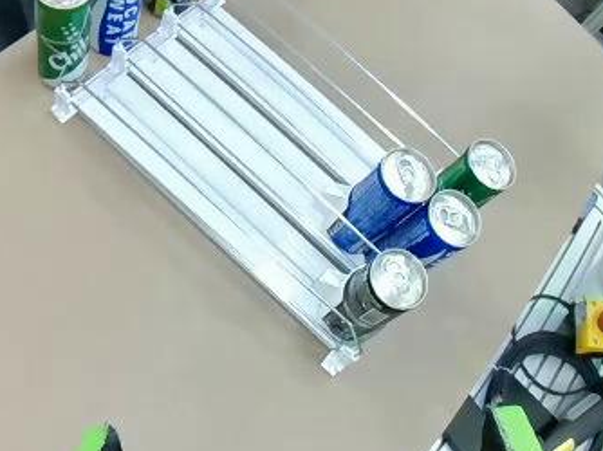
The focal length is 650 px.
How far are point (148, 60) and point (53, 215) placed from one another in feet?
0.65

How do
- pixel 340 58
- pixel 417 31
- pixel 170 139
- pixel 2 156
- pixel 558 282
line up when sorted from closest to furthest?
pixel 2 156
pixel 170 139
pixel 340 58
pixel 417 31
pixel 558 282

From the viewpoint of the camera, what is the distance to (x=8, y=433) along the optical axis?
0.49 meters

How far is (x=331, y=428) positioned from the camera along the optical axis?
592mm

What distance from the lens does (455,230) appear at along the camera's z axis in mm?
543

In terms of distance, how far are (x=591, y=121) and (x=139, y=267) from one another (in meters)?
0.66

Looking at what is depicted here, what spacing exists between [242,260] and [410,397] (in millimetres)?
215

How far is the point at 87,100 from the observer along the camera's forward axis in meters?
0.62

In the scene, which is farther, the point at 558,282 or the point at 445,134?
the point at 558,282

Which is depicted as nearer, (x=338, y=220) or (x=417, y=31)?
(x=338, y=220)

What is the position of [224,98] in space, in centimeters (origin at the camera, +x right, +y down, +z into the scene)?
(-7.9, -13.4, 67.6)

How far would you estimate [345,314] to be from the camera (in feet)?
1.86

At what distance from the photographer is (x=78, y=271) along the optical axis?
56.6 cm

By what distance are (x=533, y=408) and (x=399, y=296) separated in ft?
1.42

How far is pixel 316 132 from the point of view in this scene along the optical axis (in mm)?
698

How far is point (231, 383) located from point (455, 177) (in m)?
0.28

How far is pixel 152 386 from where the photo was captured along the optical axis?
1.808 ft

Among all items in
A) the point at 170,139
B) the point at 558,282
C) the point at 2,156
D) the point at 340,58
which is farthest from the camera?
the point at 558,282

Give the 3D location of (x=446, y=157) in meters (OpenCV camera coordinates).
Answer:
(0.170, -0.080, 0.752)

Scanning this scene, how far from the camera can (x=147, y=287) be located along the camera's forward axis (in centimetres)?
58.2

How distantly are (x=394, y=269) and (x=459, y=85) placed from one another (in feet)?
1.22

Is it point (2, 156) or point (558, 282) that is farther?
point (558, 282)

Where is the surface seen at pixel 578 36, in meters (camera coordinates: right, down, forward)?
(0.439, -0.298, 0.943)
